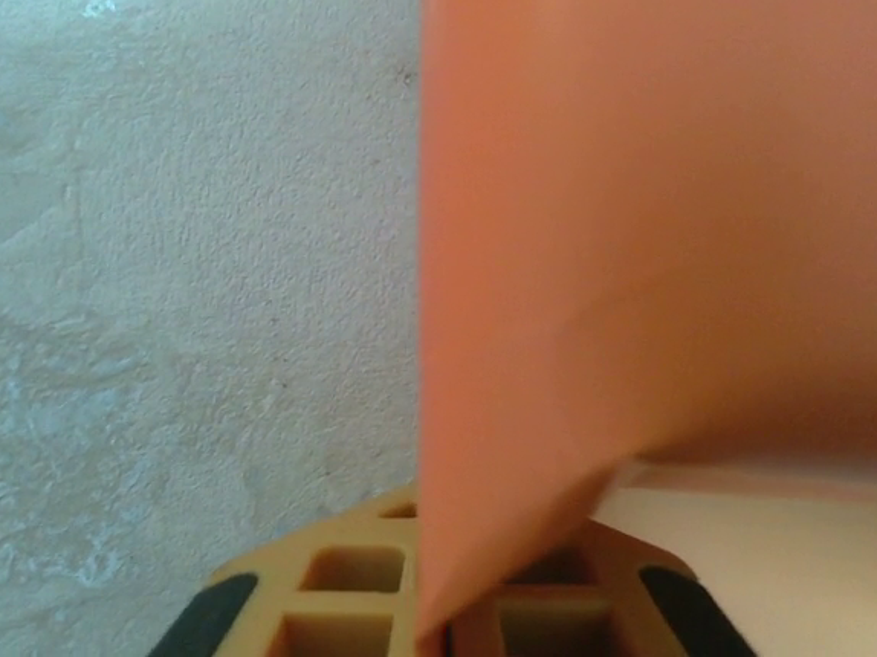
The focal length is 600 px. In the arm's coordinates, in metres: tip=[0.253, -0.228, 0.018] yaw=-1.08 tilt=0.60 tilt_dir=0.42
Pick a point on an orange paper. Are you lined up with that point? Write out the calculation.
Orange paper: at (679, 118)
Where the gripper would land if lowered straight down: (443, 497)
Gap right in the image ~ 0.043 m
Gap up in the image ~ 0.067 m
Image right, in the arm's axes = (cos(yaw), sin(yaw)) = (cos(-1.08), sin(-1.08)) = (0.471, -0.882)
Image up, in the arm's axes = (-sin(yaw), cos(yaw)) = (0.882, 0.471)
Move = gap right * image right + gap up * image up = 0.043 * (0.471, -0.882) + 0.067 * (0.882, 0.471) = (0.079, -0.006) m
Goal = tip + move = (0.253, -0.228) + (0.079, -0.006) = (0.332, -0.234) m
Length of the move = sqrt(0.079**2 + (-0.006)**2) = 0.079 m
Lined up (within 0.02 m)? 0.079 >= 0.02, so no
